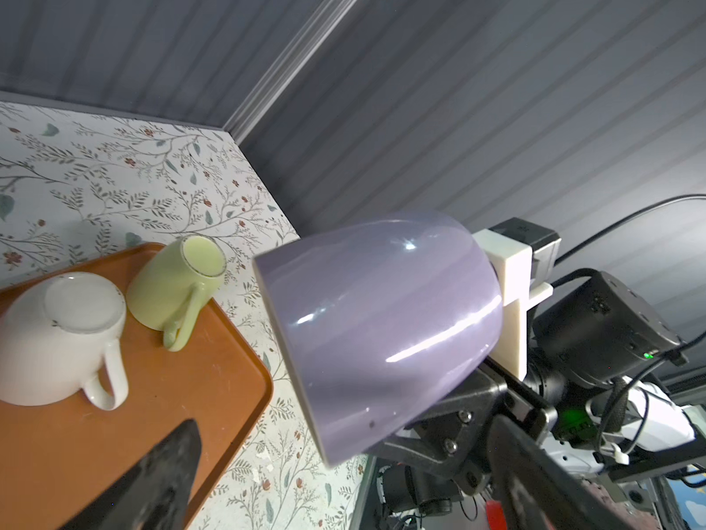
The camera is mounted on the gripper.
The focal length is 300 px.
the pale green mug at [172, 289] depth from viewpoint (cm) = 32.1
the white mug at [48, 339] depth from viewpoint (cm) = 20.4
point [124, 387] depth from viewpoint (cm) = 25.8
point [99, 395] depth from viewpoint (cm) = 26.7
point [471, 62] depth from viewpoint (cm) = 58.3
